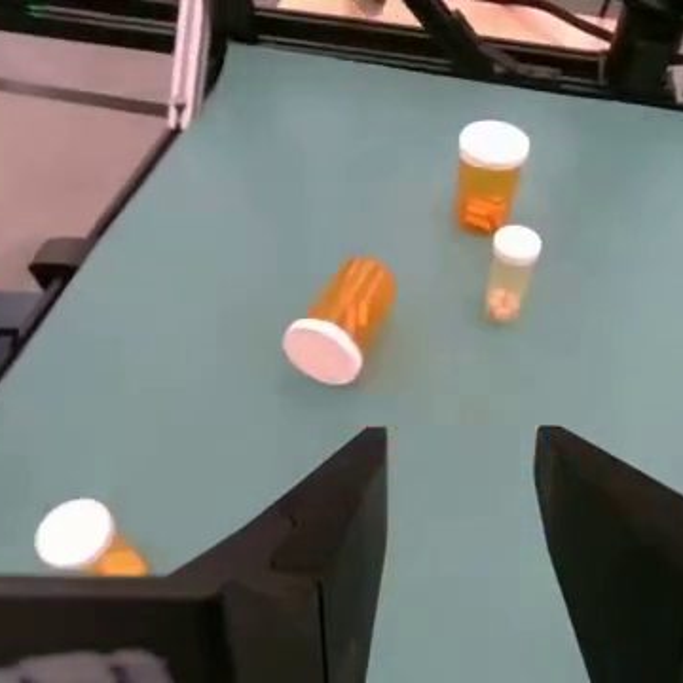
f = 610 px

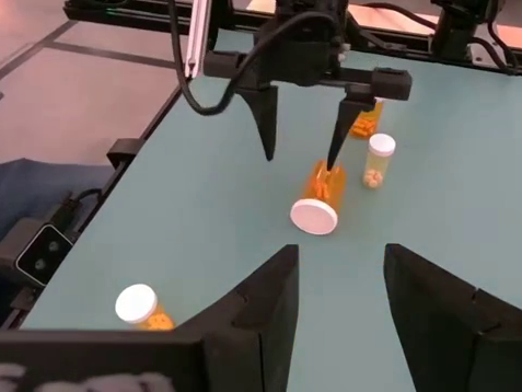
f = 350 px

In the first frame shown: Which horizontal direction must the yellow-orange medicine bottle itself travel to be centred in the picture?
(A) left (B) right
A
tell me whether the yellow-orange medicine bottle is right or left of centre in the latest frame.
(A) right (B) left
B
